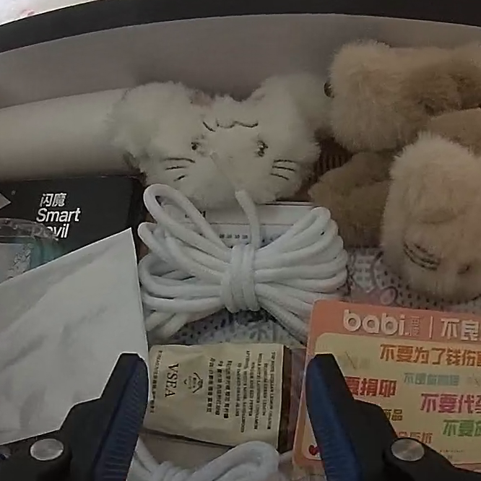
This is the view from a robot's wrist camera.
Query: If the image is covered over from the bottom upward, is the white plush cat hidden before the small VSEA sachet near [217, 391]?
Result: no
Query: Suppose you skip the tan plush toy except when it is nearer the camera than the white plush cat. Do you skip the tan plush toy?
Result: no
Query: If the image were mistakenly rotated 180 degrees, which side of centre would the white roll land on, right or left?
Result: right
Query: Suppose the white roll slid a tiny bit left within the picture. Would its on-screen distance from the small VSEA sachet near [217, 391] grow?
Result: yes
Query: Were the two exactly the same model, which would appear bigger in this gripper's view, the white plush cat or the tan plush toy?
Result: the tan plush toy
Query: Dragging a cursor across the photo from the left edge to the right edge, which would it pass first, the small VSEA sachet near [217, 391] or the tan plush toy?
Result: the small VSEA sachet
